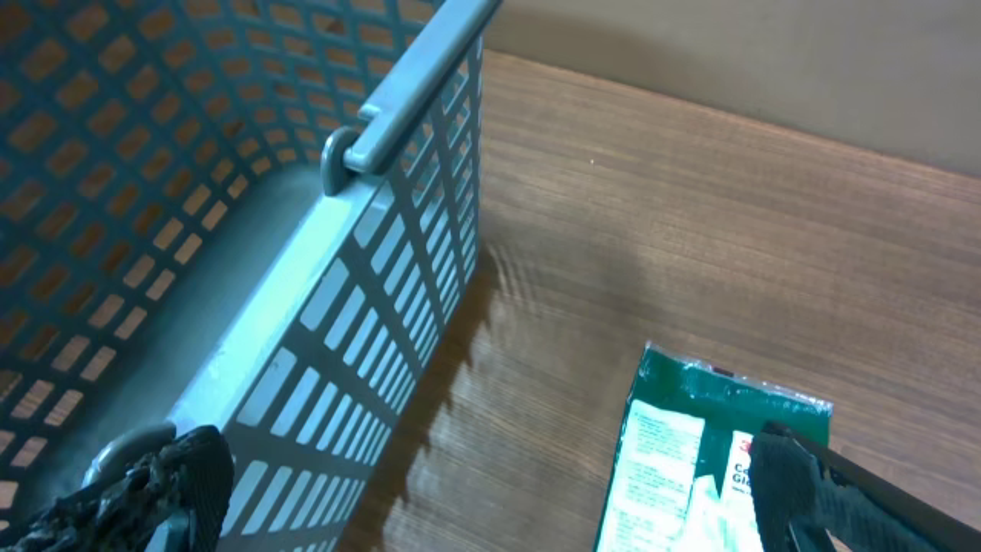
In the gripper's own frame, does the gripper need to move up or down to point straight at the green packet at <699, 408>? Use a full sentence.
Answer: In the end effector's frame, the vertical direction toward the green packet at <699, 408> is down.
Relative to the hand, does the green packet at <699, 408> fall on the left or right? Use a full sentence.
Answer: Relative to the end effector, the green packet at <699, 408> falls on the right.
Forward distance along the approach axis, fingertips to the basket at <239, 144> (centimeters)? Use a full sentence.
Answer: The forward offset of the basket at <239, 144> from the gripper's fingertips along the gripper's axis is 37.2 cm.
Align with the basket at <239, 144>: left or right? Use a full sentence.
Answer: Measured against the claw, the basket at <239, 144> lies left.
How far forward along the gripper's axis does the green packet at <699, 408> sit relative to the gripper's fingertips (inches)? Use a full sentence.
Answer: Projected onto the approach axis, the distance from the fingertips to the green packet at <699, 408> comes to 8.3 in.
